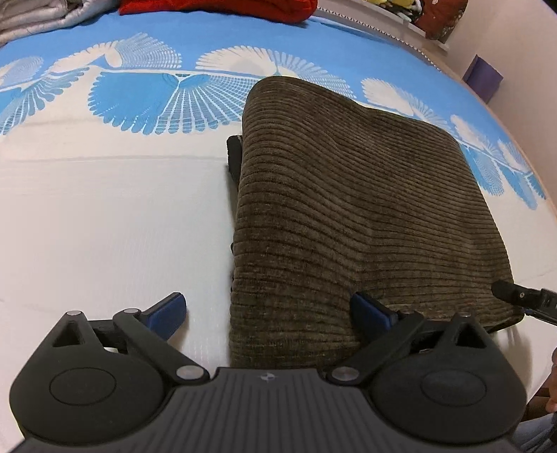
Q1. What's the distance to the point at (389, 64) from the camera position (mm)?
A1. 644 mm.

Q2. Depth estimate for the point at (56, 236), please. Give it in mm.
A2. 158 mm.

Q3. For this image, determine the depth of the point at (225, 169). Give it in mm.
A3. 241 mm.

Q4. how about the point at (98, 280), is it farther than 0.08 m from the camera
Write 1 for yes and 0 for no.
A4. 1

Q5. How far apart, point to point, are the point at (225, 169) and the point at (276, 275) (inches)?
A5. 5.8 in.

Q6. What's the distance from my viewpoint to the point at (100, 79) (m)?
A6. 0.273 m.

